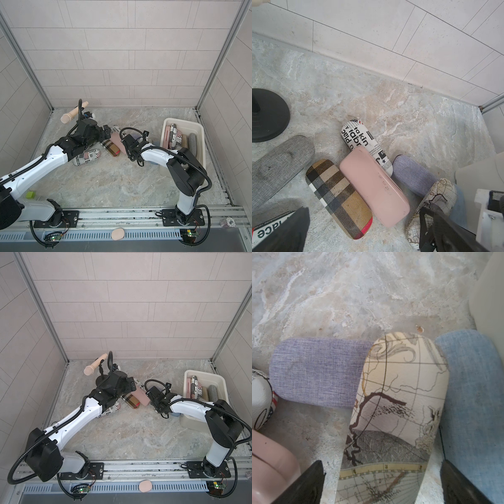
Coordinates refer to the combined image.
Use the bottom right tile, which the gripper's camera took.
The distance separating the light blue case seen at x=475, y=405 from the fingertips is 3.6 inches.
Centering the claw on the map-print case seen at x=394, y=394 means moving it 0.3 inches right and 1.6 inches up.
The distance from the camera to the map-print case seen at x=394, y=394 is 3.7 inches.
